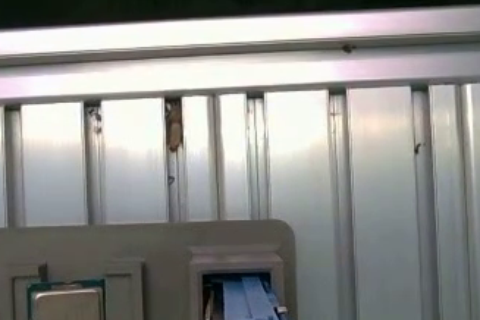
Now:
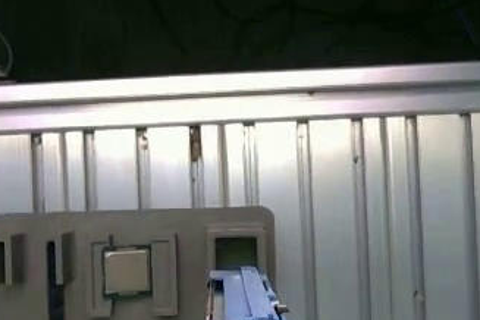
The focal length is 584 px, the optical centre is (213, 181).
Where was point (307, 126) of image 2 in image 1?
[344, 99]
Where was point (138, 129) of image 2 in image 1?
[88, 104]
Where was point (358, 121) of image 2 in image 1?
[422, 90]
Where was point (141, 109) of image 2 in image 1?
[94, 73]
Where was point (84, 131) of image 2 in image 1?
[6, 106]
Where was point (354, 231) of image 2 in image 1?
[417, 258]
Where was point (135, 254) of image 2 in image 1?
[81, 295]
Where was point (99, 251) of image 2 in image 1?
[23, 291]
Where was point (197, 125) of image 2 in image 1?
[177, 96]
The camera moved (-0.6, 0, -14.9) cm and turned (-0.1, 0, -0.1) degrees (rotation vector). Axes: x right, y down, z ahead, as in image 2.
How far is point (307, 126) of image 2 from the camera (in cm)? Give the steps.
In image 1: (344, 99)
Lens distortion: small
With the camera's turn undone = (344, 99) rotated by (0.1, 0, 0.1) degrees = (344, 98)
Shift in x = 344 - 307 = 37 px
Pixels from centre = 344 - 213 = 131 px
Depth = (focal length · move right - pixels from centre · move ahead) / shift = (584 · (-0.6) - 131 · (-14.9)) / 37 = (-350.4 - (-1951.9)) / 37 = 1601.5 / 37 = 43.3 cm
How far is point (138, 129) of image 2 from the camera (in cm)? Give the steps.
In image 1: (88, 104)
Lens distortion: small
With the camera's turn undone = (88, 104) rotated by (0.1, 0, 0.1) degrees = (88, 103)
Shift in x = 88 - 138 = -50 px
Pixels from centre = 88 - 213 = -125 px
Depth = (focal length · move right - pixels from centre · move ahead) / shift = (584 · (-0.6) - (-125) · (-14.9)) / (-50) = (-350.4 - 1862.5) / (-50) = -2212.9 / (-50) = 44.3 cm
